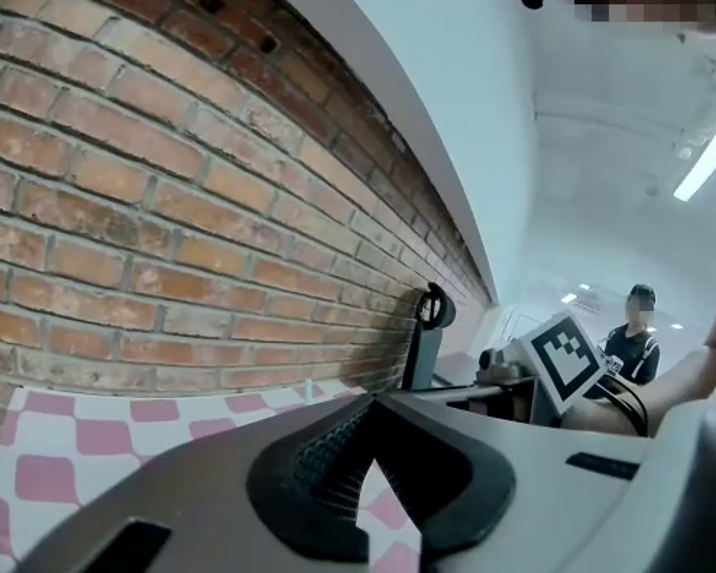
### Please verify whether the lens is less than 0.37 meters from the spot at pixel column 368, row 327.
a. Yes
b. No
b

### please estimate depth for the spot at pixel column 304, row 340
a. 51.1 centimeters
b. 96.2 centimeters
a

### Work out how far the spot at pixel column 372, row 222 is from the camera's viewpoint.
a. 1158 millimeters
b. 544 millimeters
b

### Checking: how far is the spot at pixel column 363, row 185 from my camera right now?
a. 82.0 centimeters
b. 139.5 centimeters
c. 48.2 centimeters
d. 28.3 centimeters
c

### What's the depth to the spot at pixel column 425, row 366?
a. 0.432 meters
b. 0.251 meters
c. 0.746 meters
c

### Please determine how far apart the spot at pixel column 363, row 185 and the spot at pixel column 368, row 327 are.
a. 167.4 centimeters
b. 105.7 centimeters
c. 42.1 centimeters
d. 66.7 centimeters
c

